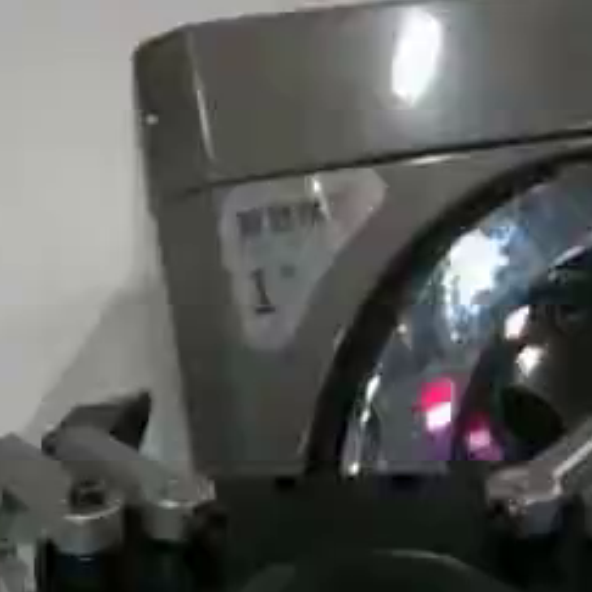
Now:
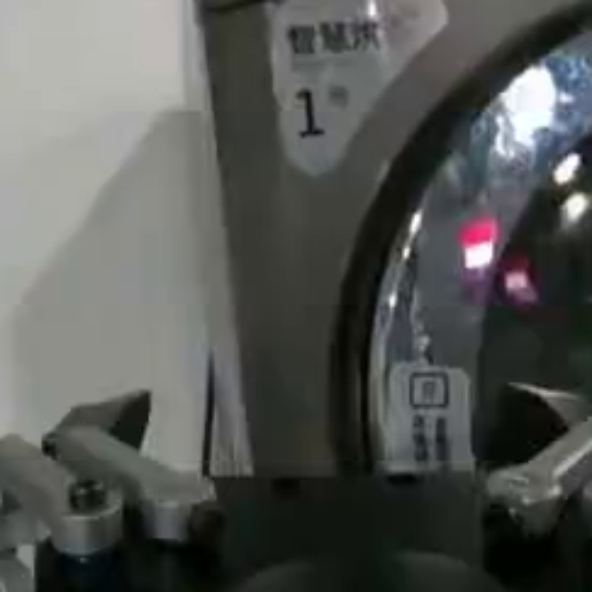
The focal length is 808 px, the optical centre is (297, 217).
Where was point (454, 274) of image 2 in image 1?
[416, 436]
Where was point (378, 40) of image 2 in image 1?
[323, 218]
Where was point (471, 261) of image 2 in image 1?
[432, 422]
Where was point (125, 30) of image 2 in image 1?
[80, 217]
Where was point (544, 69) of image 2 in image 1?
[480, 234]
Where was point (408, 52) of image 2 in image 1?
[351, 228]
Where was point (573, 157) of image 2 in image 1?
[520, 313]
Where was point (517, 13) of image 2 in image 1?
[450, 185]
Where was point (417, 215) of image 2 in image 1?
[374, 380]
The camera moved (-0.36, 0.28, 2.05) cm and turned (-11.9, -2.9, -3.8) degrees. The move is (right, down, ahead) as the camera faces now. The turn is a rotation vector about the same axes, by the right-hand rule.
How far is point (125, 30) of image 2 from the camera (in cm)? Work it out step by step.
Match in image 1: (80, 217)
Lens distortion: small
Without the rotation = (80, 217) rotated by (11.9, 2.9, 3.8) degrees = (125, 34)
Parallax in y = 34 - 30 = 4 px, too small to triangulate
Estimated depth ≈ 127.8 cm
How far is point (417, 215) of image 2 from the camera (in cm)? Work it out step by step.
Match in image 1: (374, 380)
Lens distortion: small
Without the rotation = (374, 380) rotated by (11.9, 2.9, 3.8) degrees = (408, 217)
Parallax in x = 408 - 417 = -9 px, too small to triangulate
Estimated depth ≈ 54.8 cm
